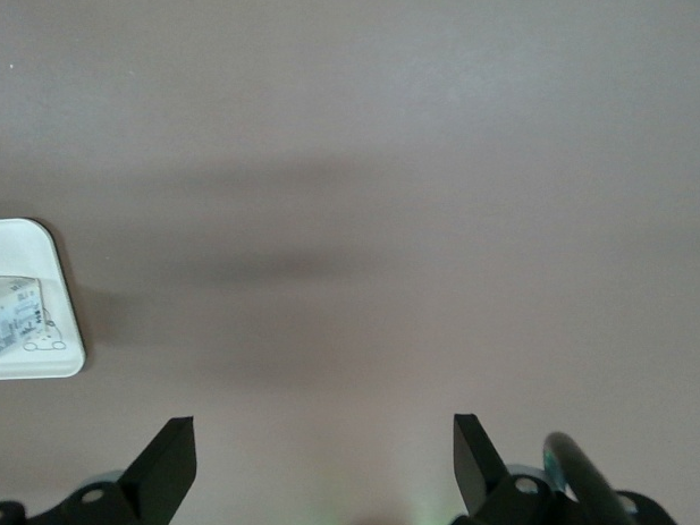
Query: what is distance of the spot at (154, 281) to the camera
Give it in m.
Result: 0.553 m
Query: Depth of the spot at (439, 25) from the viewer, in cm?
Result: 44.1 cm
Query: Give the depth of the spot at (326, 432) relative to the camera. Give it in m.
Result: 0.606 m
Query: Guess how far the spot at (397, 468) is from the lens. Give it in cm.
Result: 61.7 cm
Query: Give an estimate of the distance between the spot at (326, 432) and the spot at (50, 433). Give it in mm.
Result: 407 mm
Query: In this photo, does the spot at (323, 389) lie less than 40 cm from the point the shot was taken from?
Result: no
